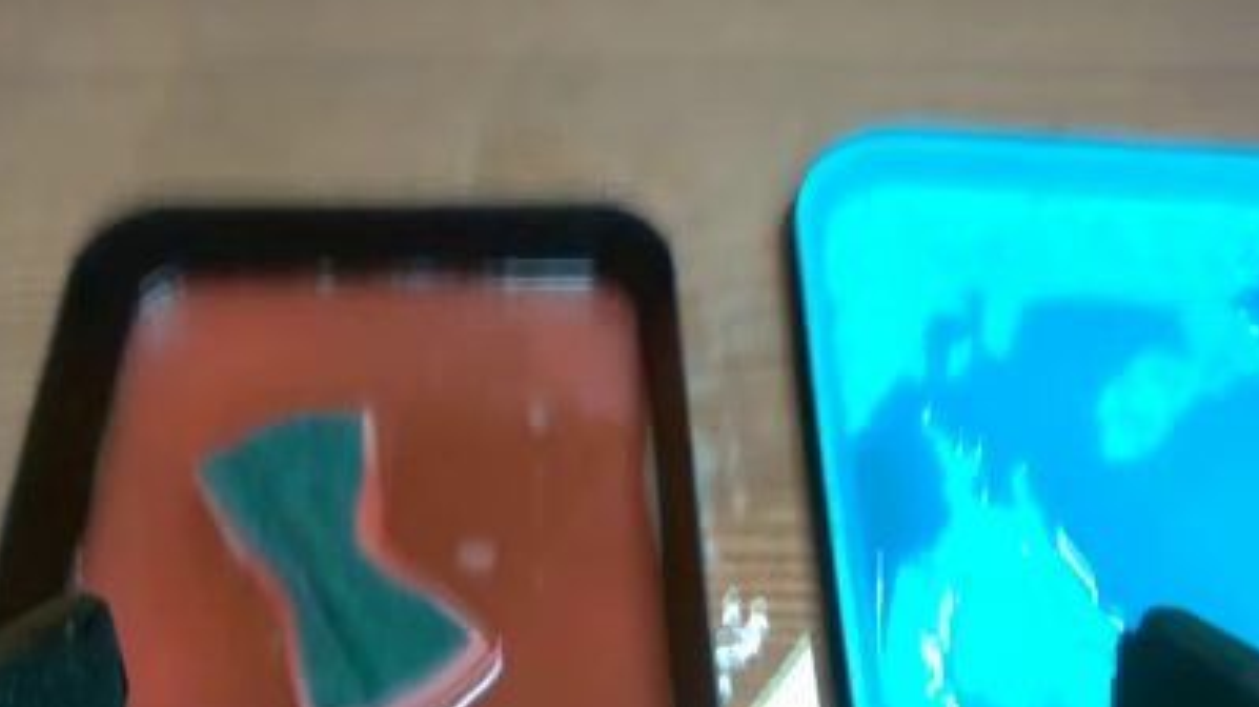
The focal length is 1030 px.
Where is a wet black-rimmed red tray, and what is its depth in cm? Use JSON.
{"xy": [474, 323], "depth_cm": 35.5}
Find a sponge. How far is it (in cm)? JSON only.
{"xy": [389, 667], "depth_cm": 26.5}
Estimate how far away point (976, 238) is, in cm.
39.3
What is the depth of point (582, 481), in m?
0.33
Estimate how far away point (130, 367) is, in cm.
33.4
